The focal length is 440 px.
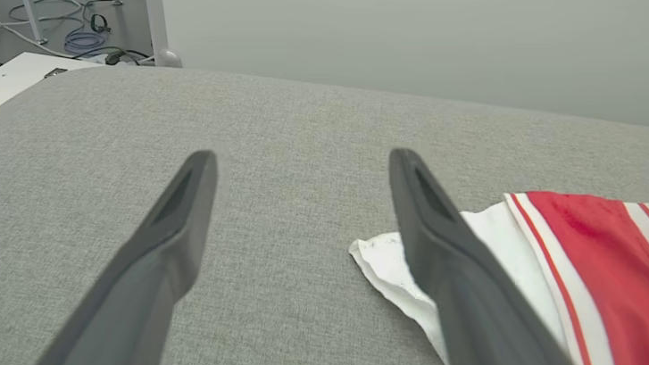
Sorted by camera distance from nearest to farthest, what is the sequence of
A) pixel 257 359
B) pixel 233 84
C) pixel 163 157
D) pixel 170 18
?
pixel 257 359
pixel 163 157
pixel 233 84
pixel 170 18

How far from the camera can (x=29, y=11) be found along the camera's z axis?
3.628ft

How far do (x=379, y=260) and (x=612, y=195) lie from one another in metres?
0.20

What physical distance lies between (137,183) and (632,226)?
1.071ft

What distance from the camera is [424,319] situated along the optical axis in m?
0.24

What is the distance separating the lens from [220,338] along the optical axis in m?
0.23

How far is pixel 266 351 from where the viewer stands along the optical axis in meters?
0.22

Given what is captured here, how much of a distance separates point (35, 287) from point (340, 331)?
0.17 meters

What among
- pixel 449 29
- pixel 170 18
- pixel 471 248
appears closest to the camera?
pixel 471 248

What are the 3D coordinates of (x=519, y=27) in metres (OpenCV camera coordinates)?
(0.261, -0.209, 0.587)

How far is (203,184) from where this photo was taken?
3.60 inches

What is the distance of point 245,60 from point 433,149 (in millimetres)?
433

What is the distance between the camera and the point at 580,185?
0.35 m

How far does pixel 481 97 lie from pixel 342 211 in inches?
17.91

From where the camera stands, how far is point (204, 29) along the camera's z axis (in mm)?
669

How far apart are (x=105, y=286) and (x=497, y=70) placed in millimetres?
656

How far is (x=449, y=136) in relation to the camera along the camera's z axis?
383mm

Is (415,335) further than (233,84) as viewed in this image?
No

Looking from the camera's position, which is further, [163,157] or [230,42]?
[230,42]

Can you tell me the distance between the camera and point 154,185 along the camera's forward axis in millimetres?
298

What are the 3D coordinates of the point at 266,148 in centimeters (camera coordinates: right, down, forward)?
(-4.6, -2.7, 34.0)

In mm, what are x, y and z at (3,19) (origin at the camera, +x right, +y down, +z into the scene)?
(-1033, -521, 1255)

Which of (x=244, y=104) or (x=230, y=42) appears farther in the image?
(x=230, y=42)
